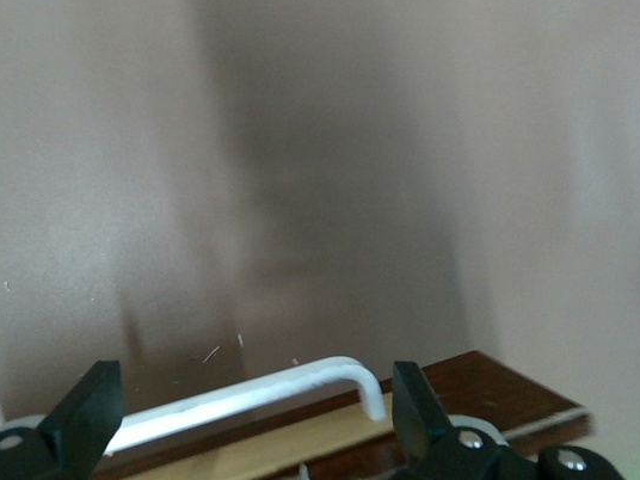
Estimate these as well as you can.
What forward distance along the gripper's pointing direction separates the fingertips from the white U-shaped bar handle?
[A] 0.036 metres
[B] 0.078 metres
[A]
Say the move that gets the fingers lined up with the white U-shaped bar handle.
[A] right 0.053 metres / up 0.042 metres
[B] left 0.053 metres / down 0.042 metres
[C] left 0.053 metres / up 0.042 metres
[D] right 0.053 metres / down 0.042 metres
[B]
